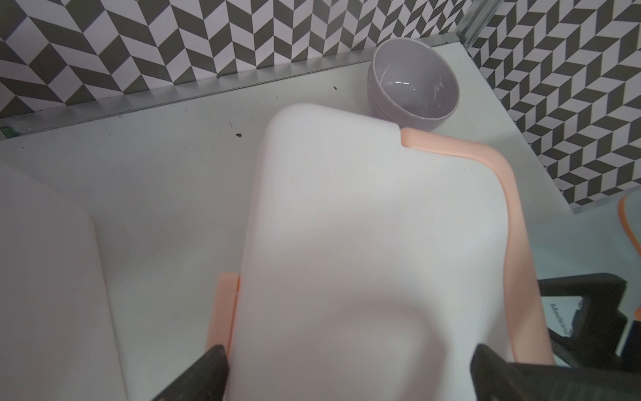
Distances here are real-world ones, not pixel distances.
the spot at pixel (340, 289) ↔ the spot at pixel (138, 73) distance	12.5 inches
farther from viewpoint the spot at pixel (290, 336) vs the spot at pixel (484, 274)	the spot at pixel (484, 274)
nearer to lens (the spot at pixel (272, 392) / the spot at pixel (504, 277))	the spot at pixel (272, 392)
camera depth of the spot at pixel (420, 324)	4.0 inches
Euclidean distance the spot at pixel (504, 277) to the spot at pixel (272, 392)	4.6 inches
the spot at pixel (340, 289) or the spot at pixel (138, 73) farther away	the spot at pixel (138, 73)
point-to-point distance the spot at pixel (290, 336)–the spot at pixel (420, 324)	2.2 inches
